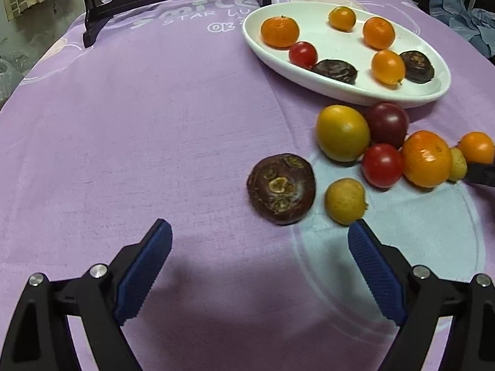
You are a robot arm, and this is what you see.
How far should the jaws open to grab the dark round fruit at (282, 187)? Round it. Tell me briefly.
The dark round fruit at (282, 187): about 4 centimetres.

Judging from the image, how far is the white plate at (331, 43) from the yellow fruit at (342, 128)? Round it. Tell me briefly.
Straight line: 18 centimetres.

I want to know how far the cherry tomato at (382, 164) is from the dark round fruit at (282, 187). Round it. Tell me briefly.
Best guess: 7 centimetres.

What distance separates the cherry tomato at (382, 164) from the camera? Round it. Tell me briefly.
Depth: 15 centimetres.

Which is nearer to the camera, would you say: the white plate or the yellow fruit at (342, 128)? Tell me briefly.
Looks like the yellow fruit.

